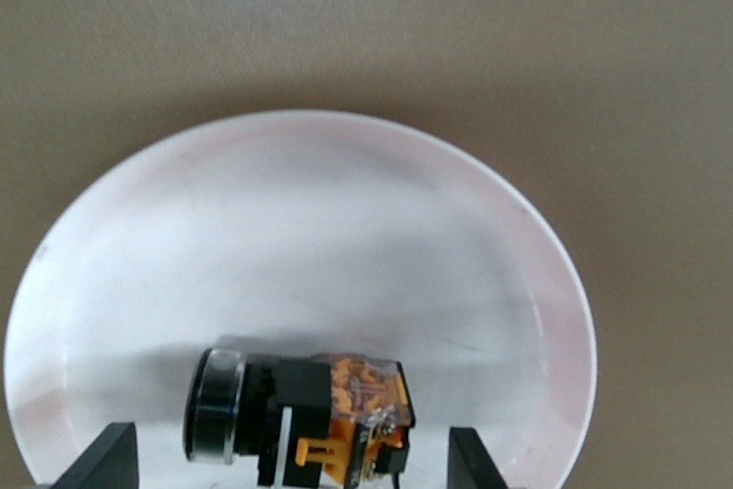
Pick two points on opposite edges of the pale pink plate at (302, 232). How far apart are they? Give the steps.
True span ≈ 17.7 cm
Edges: (4, 341), (595, 341)
Span in pixels = 595 − 4 = 591 px
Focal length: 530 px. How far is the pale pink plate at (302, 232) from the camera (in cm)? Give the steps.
Distance from the camera = focal length × true span / span in pixels = 530 × 17.7 / 591 = 15.9 cm
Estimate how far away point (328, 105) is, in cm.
15.8
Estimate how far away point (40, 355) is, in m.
0.164
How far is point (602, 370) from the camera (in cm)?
19.0
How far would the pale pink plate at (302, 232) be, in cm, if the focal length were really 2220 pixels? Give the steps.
Distance from the camera = focal length × true span / span in pixels = 2220 × 17.7 / 591 = 66.5 cm
